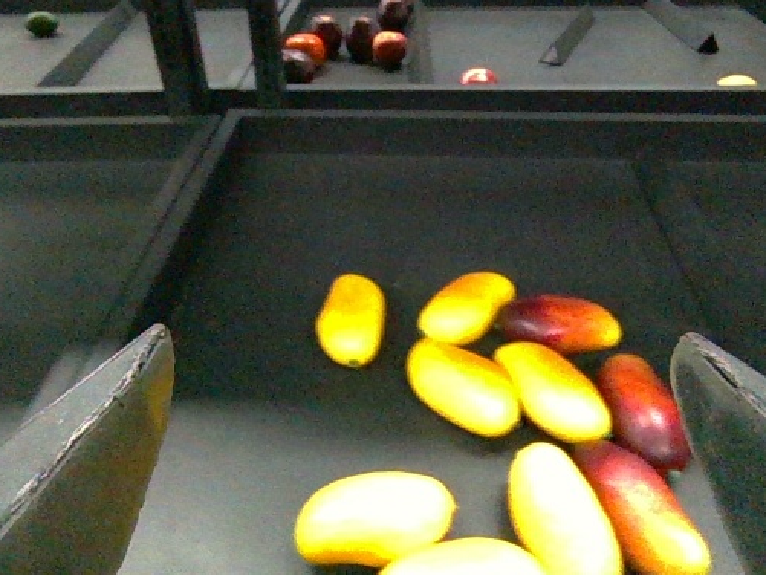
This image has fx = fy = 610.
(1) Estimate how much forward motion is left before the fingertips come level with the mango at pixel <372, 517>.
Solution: Roughly 19.5 cm.
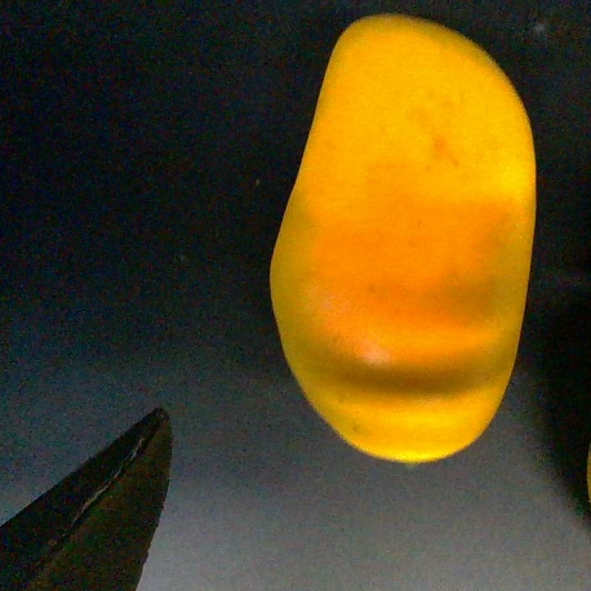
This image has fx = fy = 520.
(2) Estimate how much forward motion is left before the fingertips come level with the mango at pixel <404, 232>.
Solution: Roughly 2.9 cm.
